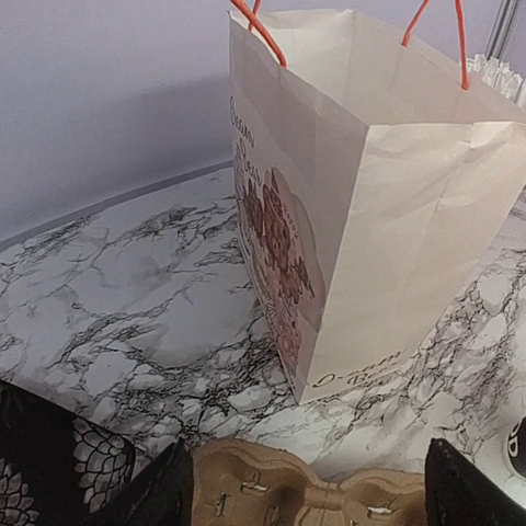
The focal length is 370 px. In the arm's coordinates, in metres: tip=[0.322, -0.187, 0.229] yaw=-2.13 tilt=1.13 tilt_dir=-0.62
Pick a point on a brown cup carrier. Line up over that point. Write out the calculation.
Brown cup carrier: pixel (252, 484)
Spot straight below the gripper: (277, 508)
Gap right in the picture ≈ -0.021 m
Gap up in the picture ≈ 0.019 m
Picture right, in the arm's axes = (cos(yaw), sin(yaw)) = (cos(-2.13), sin(-2.13)) = (-0.531, -0.848)
Picture up, in the arm's axes = (-sin(yaw), cos(yaw)) = (0.848, -0.531)
Move = gap right · picture right + gap up · picture up = -0.021 · (-0.531, -0.848) + 0.019 · (0.848, -0.531) = (0.027, 0.008) m
New position = tip + move = (0.322, -0.187) + (0.027, 0.008) = (0.349, -0.179) m
Length of the move = √(0.027² + 0.008²) = 0.028 m
Lined up before moving (within 0.02 m)? 0.028 ≥ 0.02, so no
